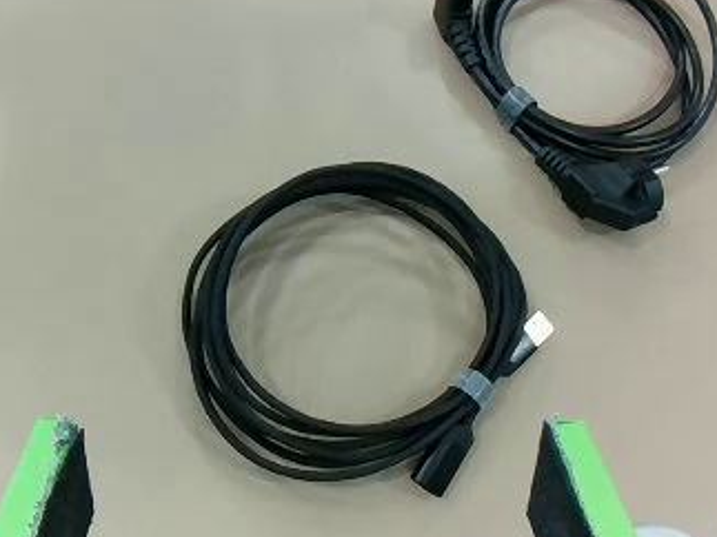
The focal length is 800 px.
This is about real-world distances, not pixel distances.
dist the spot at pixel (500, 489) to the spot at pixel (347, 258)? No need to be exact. 131 millimeters
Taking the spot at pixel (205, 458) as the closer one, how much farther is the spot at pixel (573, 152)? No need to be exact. 70 millimeters
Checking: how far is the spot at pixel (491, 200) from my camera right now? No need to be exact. 406 millimeters
